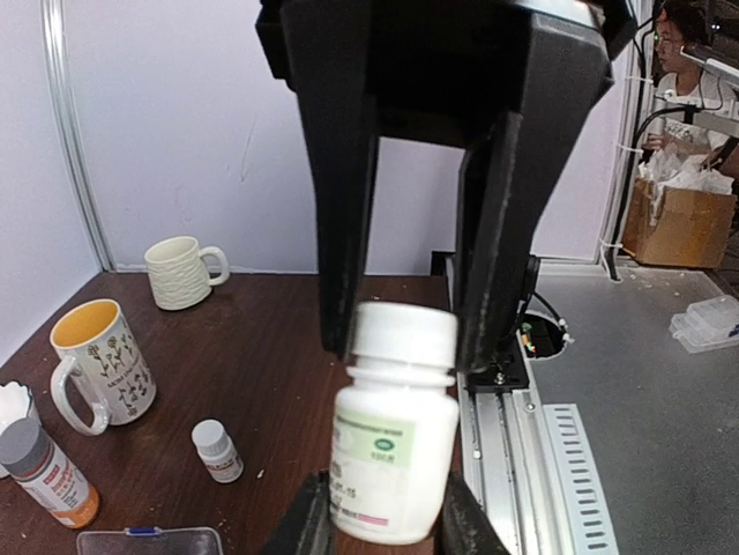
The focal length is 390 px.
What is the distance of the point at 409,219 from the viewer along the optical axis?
2.081 ft

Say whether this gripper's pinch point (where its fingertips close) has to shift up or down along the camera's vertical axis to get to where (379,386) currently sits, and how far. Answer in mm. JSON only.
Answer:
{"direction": "up", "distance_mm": 33}

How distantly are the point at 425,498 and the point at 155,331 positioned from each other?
1.808 feet

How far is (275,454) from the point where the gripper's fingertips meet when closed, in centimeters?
28.6

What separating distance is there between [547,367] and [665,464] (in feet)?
0.593

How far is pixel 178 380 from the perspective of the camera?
42.3 cm

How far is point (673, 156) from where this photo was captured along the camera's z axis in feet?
1.739

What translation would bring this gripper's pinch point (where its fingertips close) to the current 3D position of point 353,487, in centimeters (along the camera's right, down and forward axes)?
(-0.7, -1.2, -1.9)

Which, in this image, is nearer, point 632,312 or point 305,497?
point 305,497

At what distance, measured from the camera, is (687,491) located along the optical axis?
0.256 metres

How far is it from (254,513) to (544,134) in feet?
1.119

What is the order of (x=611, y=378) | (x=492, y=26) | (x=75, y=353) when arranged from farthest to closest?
(x=611, y=378)
(x=75, y=353)
(x=492, y=26)

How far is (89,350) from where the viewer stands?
299 millimetres

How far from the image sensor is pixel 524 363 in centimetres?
42.4

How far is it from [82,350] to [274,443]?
21.1 centimetres

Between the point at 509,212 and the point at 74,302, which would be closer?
the point at 509,212

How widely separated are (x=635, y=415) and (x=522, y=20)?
0.420 metres

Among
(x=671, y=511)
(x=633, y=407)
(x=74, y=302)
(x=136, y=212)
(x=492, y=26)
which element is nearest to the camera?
(x=492, y=26)

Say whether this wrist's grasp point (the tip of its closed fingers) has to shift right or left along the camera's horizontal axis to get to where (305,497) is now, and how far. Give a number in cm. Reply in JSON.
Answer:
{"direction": "left", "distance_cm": 1.8}

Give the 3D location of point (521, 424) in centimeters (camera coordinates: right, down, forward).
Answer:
(14.1, 13.5, 35.5)

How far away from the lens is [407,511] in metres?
0.071

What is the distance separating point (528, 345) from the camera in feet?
1.504

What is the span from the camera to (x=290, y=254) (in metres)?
0.687

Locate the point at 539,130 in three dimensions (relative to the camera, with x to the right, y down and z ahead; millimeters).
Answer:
(32, -32, 70)

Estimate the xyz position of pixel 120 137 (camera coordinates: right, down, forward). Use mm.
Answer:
(-499, -292, 593)

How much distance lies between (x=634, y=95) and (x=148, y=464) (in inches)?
31.42

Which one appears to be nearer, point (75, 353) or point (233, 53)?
point (75, 353)
